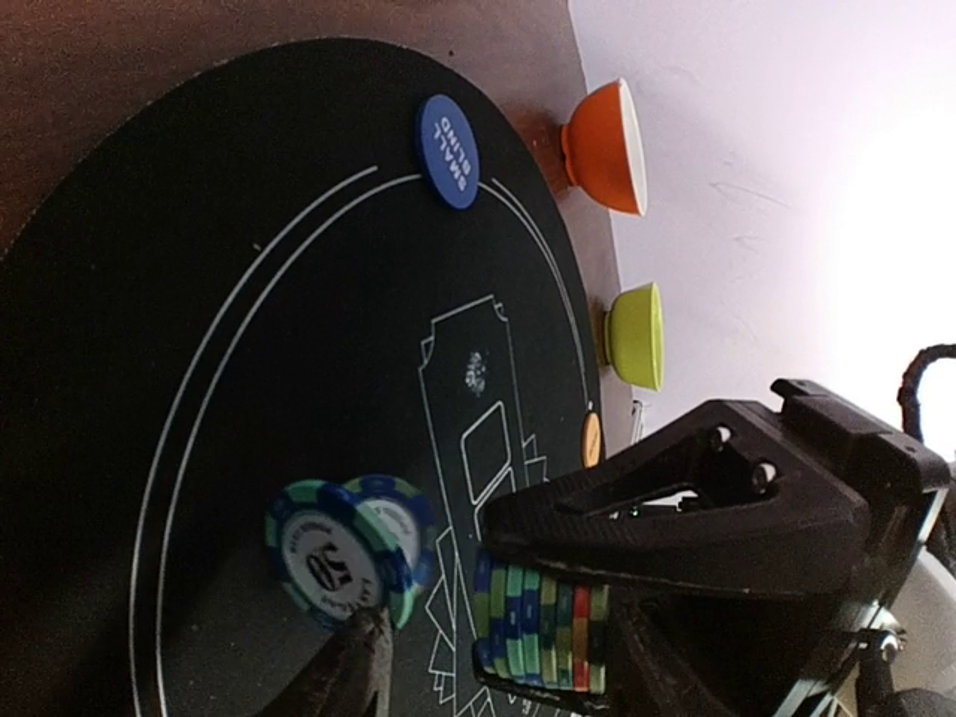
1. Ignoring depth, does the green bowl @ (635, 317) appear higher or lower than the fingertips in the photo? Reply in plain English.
The green bowl @ (635, 317) is higher in the photo.
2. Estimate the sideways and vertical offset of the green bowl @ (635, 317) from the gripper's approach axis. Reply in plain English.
To line the gripper up with the green bowl @ (635, 317) in its own frame, it should move 5.1 in to the right and 2.3 in down.
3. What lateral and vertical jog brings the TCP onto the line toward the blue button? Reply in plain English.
Lining the jaws up with the blue button requires a translation of 0.9 in to the left and 3.7 in up.
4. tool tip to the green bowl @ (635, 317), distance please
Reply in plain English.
The gap between the jaw tips and the green bowl is about 16.0 in.
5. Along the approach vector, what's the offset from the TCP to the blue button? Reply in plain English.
Projected onto the approach axis, the distance from the fingertips to the blue button comes to 5.6 in.
